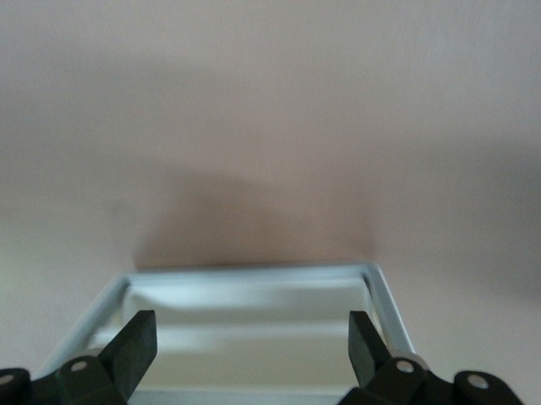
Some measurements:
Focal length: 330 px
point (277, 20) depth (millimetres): 254
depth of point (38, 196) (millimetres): 343
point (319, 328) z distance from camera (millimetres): 274
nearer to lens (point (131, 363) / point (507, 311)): point (131, 363)
